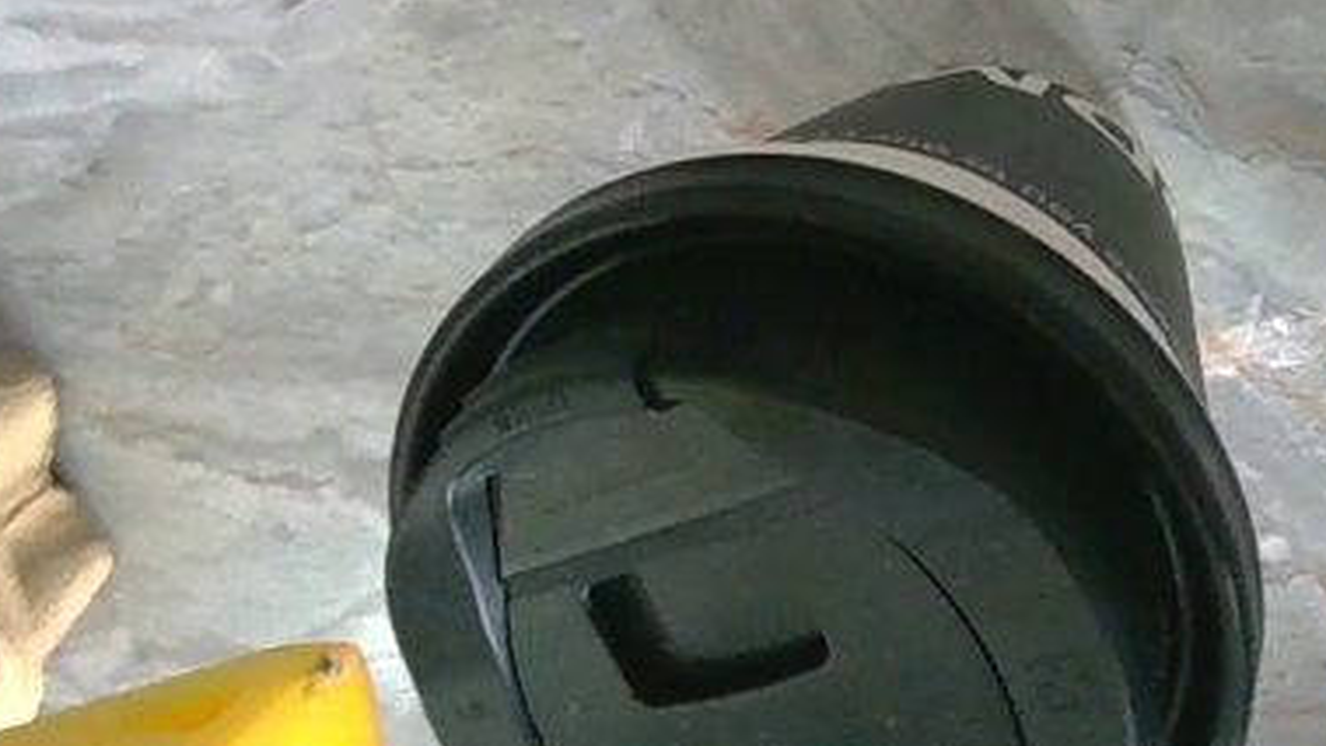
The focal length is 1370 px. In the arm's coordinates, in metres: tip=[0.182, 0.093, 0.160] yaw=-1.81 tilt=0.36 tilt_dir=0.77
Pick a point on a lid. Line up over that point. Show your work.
Lid: pixel (809, 639)
Where the gripper would land: (930, 568)
Gap right in the picture ≈ -0.012 m
Gap up in the picture ≈ -0.011 m
Picture right, in the arm's axes = (cos(yaw), sin(yaw)) = (cos(-1.81), sin(-1.81)) = (-0.237, -0.972)
Picture up, in the arm's axes = (-sin(yaw), cos(yaw)) = (0.972, -0.237)
Move = gap right · picture right + gap up · picture up = -0.012 · (-0.237, -0.972) + (-0.011) · (0.972, -0.237) = (-0.008, 0.014) m
Goal = tip + move = (0.182, 0.093) + (-0.008, 0.014) = (0.174, 0.107) m
Length of the move = √((-0.008)² + 0.014²) = 0.016 m
Lined up before moving (within 0.02 m)? 0.016 < 0.02, so yes
